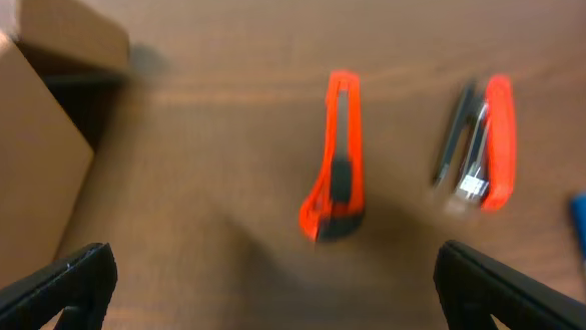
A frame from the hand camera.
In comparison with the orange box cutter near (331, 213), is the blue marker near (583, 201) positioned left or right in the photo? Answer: Right.
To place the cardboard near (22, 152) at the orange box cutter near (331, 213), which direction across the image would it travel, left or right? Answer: Right.
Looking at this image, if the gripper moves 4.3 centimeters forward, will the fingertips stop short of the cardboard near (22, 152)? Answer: Yes.
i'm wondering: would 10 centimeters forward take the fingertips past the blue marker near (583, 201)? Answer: Yes.
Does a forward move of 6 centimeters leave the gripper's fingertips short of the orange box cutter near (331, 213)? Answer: Yes.
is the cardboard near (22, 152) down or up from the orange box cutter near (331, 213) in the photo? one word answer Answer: Up.
